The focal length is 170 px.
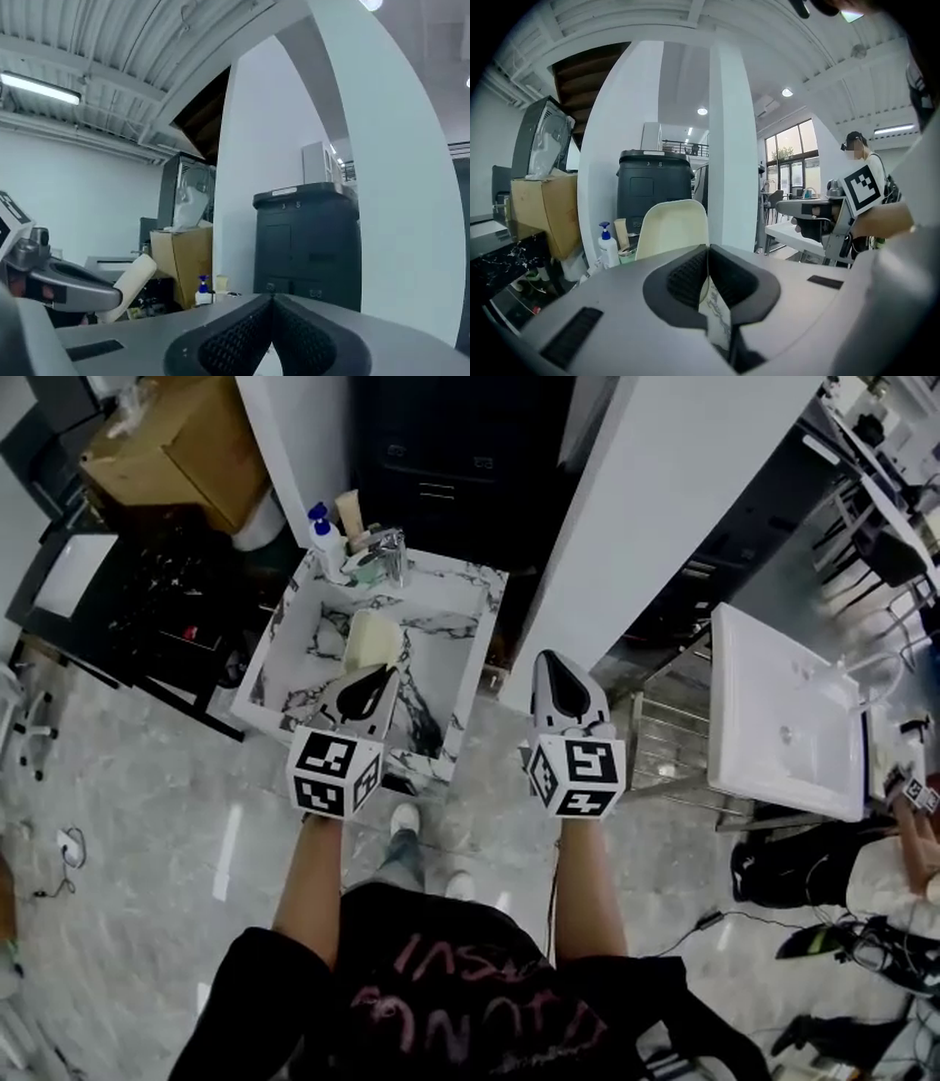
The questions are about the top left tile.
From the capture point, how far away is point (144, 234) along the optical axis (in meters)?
2.966

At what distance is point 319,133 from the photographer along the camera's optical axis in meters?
2.785

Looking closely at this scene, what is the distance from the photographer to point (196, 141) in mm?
2819

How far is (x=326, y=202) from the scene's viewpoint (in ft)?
2.188

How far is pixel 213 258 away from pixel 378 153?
3.219ft

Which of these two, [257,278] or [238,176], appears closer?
[257,278]

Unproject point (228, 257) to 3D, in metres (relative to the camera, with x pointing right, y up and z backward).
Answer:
(-0.050, -0.410, -0.963)

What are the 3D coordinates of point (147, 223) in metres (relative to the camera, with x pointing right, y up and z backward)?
(-1.645, -0.622, -3.060)

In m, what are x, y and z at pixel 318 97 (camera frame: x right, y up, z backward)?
(2.146, 2.550, -4.027)

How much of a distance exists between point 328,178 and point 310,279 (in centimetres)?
148.7

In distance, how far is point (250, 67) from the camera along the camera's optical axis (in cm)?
154.2

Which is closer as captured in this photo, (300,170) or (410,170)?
(410,170)

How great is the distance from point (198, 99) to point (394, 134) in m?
2.361

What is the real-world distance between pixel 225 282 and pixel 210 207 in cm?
154.5

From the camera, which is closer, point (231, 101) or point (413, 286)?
point (413, 286)

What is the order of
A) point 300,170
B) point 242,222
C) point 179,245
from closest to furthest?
point 179,245 → point 242,222 → point 300,170

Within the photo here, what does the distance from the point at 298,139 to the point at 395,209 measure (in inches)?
77.45

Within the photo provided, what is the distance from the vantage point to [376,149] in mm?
285

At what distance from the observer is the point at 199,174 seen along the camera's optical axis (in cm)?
205.5

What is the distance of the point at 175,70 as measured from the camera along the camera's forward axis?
1910mm

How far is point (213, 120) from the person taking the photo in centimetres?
244.6

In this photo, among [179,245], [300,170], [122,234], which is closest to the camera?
[179,245]

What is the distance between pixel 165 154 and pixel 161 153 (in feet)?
0.295
